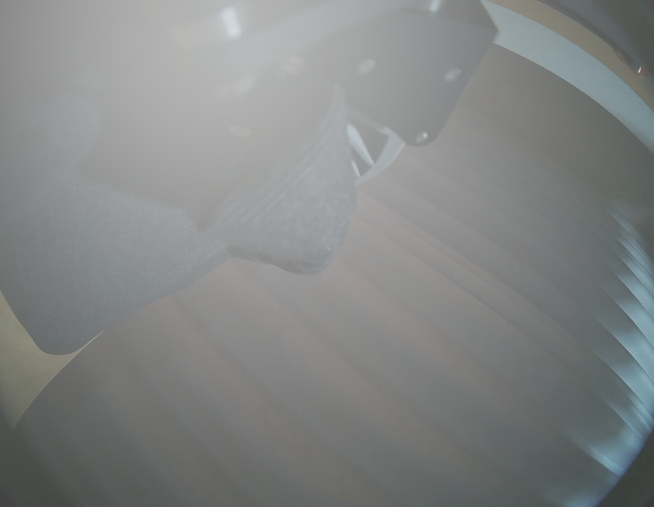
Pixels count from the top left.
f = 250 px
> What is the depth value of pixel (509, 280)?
About 927 millimeters.
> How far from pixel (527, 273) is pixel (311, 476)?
About 1084 millimeters.
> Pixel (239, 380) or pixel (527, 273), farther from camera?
Pixel (527, 273).
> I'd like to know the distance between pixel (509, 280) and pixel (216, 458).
About 1140 millimeters.
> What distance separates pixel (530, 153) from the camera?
About 1532 millimeters.
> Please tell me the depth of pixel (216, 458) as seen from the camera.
About 511 millimeters.
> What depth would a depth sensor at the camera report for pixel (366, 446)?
About 576 millimeters.
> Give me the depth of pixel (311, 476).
About 517 millimeters.
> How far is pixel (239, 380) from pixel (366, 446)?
About 369 millimeters.
